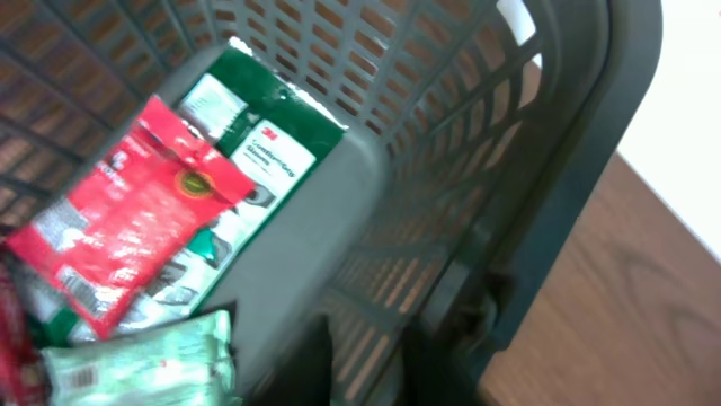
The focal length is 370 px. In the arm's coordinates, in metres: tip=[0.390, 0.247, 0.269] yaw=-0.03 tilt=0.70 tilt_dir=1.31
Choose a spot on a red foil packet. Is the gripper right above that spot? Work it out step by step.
Red foil packet: pixel (124, 226)
Where the gripper would land: (310, 298)
Gap right in the image ≈ -0.152 m
Gap up in the image ≈ 0.056 m
Image right, in the arm's axes = (cos(yaw), sin(yaw)) = (cos(-0.03), sin(-0.03)) = (1.000, -0.030)
Image up, in the arm's axes = (-sin(yaw), cos(yaw)) = (0.030, 1.000)
Move = gap right × image right + gap up × image up = -0.152 × (1.000, -0.030) + 0.056 × (0.030, 1.000) = (-0.150, 0.061) m
Goal = tip + move = (0.390, 0.247) + (-0.150, 0.061) = (0.240, 0.308) m
Length of the move = √((-0.150)² + 0.061²) = 0.162 m
Lined up (within 0.02 m)? 0.162 ≥ 0.02, so no
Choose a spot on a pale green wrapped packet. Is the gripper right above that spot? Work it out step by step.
Pale green wrapped packet: pixel (148, 361)
Where the gripper would land: (310, 298)
Gap right in the image ≈ -0.127 m
Gap up in the image ≈ -0.048 m
Image right, in the arm's axes = (cos(yaw), sin(yaw)) = (cos(-0.03), sin(-0.03)) = (1.000, -0.030)
Image up, in the arm's axes = (-sin(yaw), cos(yaw)) = (0.030, 1.000)
Move = gap right × image right + gap up × image up = -0.127 × (1.000, -0.030) + (-0.048) × (0.030, 1.000) = (-0.128, -0.044) m
Goal = tip + move = (0.390, 0.247) + (-0.128, -0.044) = (0.262, 0.203) m
Length of the move = √((-0.128)² + (-0.044)²) = 0.135 m
Lined up (within 0.02 m)? 0.135 ≥ 0.02, so no
